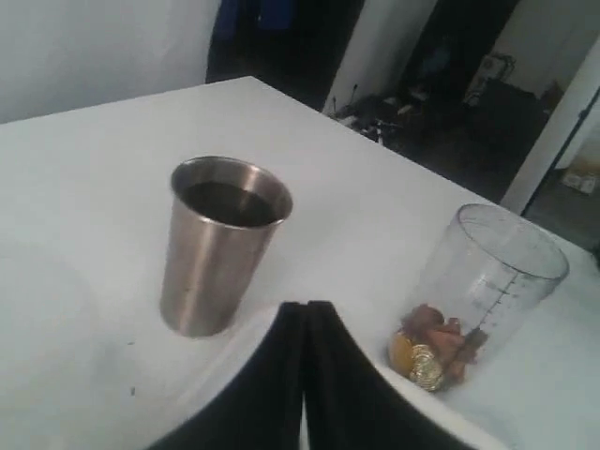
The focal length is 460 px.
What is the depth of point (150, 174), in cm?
54.0
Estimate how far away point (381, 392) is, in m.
0.076
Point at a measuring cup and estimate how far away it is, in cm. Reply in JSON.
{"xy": [494, 264], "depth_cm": 32.1}
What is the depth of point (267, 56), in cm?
204.8
